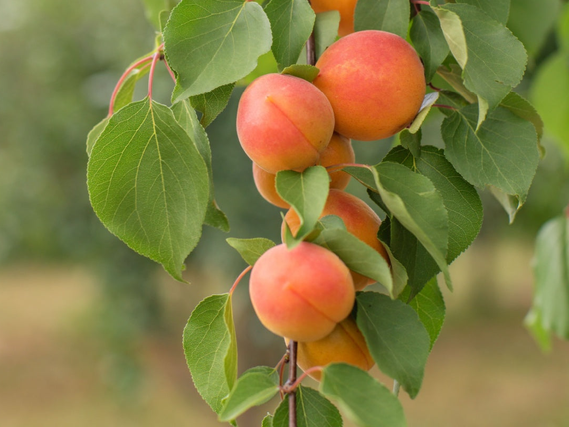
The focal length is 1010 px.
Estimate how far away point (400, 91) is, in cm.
43.8
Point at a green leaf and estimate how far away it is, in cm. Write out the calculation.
Pixel: (150, 183)
Opposite edges: (129, 105), (176, 278)
Size in the image = sqrt((176 - 129)^2 + (278 - 105)^2) = 179 px
Actual size: about 8.0 cm
Distance = focal length * actual size / size in the image = 1010 * 8.0 / 179 = 45.1 cm
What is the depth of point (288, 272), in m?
0.400
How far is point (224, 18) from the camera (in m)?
0.450
